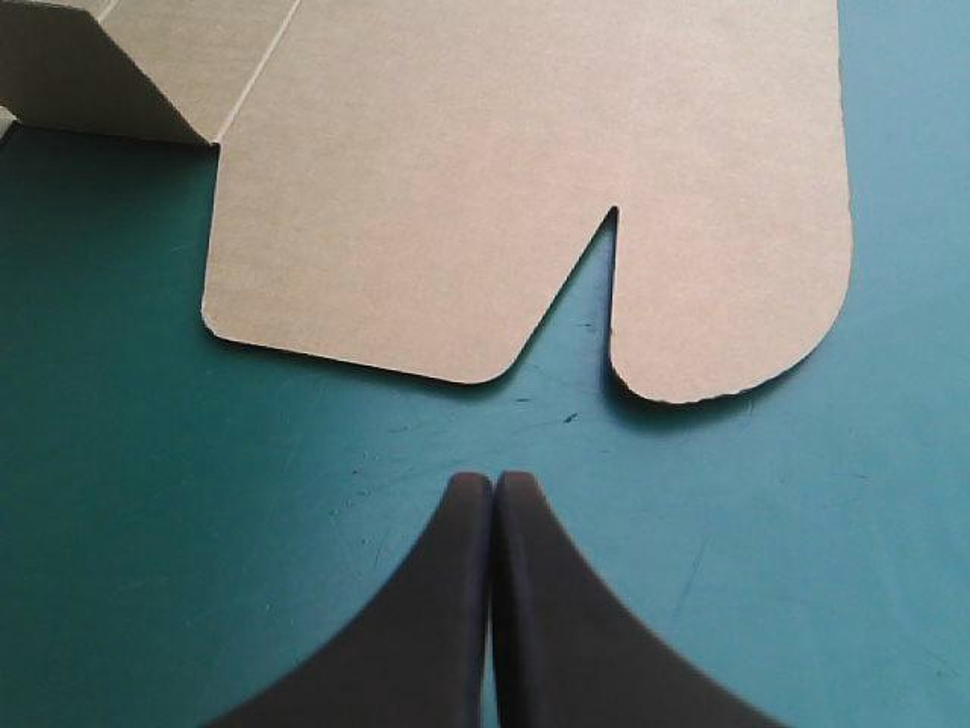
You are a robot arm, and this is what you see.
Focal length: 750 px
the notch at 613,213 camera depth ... 29.6 centimeters
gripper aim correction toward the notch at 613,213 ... right: 4.9 centimeters; up: 1.1 centimeters
